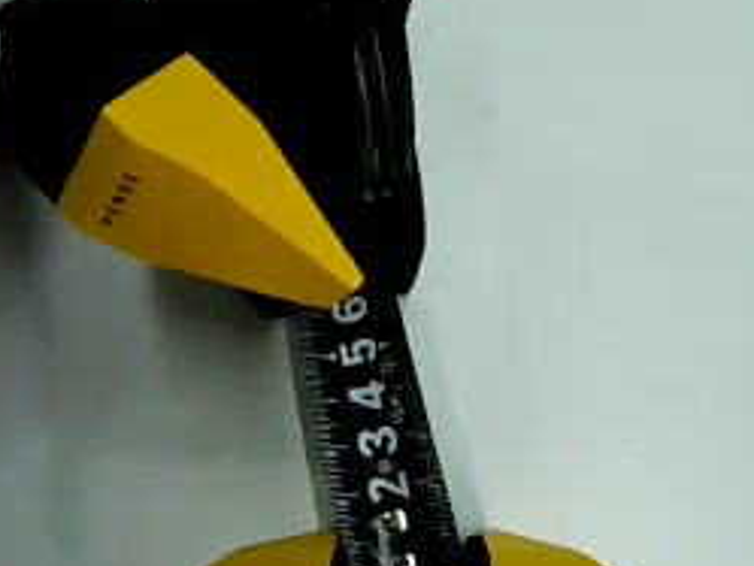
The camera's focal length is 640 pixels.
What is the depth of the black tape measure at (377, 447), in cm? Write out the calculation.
Real span ≈ 2.2 cm
Endpoints: (316, 464), (431, 434)
Span in pixels = √((431 − 316)² + (464 − 434)²) = 119 px
Distance = focal length × real span / span in pixels = 640 × 2.2 / 119 = 11.8 cm
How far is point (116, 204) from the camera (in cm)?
9.9
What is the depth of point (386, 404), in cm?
11.7
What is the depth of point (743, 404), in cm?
13.8
